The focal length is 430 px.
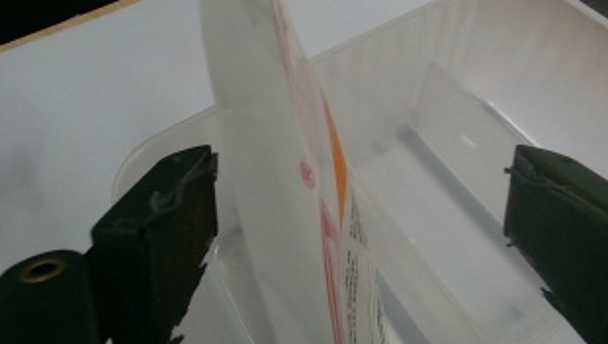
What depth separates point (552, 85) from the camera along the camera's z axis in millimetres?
232

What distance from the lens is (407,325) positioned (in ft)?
0.72

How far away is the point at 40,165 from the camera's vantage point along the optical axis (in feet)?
0.94

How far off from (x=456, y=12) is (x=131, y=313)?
0.696ft

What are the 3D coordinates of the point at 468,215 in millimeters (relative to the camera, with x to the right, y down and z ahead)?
(96, 26, 245)

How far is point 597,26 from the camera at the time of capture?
0.636 feet

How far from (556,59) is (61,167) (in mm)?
309

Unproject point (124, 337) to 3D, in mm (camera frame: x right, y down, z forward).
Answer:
(-30, 28, 75)

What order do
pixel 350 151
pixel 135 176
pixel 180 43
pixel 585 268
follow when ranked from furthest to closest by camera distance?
pixel 180 43 → pixel 350 151 → pixel 135 176 → pixel 585 268

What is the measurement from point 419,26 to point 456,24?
0.03 metres

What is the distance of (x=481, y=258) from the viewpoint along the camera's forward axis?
23.3 centimetres

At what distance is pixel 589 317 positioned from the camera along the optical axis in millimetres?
73

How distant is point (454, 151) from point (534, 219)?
0.554 feet

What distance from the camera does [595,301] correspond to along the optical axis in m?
0.07

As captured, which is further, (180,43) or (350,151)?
(180,43)

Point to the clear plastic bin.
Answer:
(595,90)

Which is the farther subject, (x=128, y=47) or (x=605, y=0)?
(x=605, y=0)

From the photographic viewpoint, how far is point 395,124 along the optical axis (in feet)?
0.87
